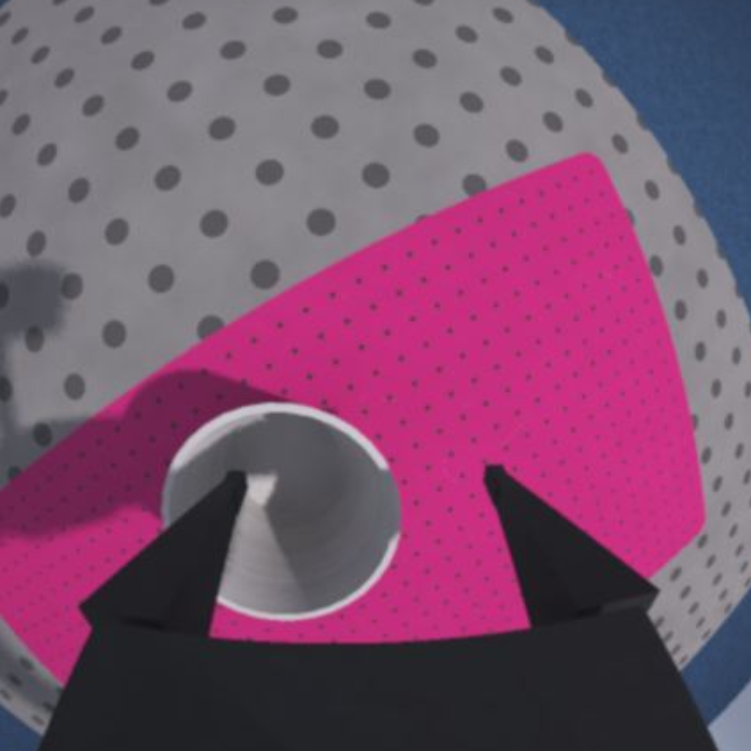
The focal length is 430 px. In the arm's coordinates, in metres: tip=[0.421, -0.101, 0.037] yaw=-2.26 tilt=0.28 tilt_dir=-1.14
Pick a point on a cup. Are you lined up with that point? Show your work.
Cup: pixel (292, 508)
Going straight down, the gripper lands at: (354, 450)
Error right in the picture: about -0.031 m
Error up in the picture: about -0.044 m
Picture right, in the arm's axes = (cos(yaw), sin(yaw)) = (cos(-2.26), sin(-2.26)) = (-0.636, -0.772)
Picture up, in the arm's axes = (-sin(yaw), cos(yaw)) = (0.772, -0.636)
Move = error right * picture right + error up * picture up = -0.031 * (-0.636, -0.772) + (-0.044) * (0.772, -0.636) = (-0.014, 0.052) m
New position = tip + move = (0.421, -0.101) + (-0.014, 0.052) = (0.407, -0.049) m
Length of the move = sqrt((-0.014)^2 + 0.052^2) = 0.054 m
Lined up (within 0.02 m)? 0.054 >= 0.02, so no
